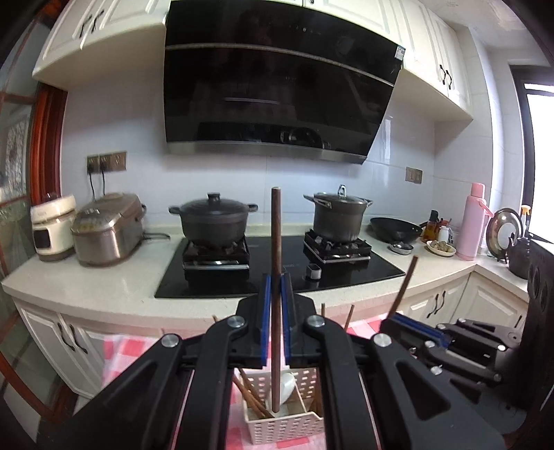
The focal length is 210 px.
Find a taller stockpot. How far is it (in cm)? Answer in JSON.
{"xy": [339, 214], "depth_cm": 71.6}
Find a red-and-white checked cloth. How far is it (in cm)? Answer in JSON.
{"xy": [122, 349], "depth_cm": 36.8}
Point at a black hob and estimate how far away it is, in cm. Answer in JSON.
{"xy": [203, 283], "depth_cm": 55.3}
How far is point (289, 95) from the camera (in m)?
0.678
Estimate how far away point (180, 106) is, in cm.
63.1
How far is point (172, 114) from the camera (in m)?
0.641
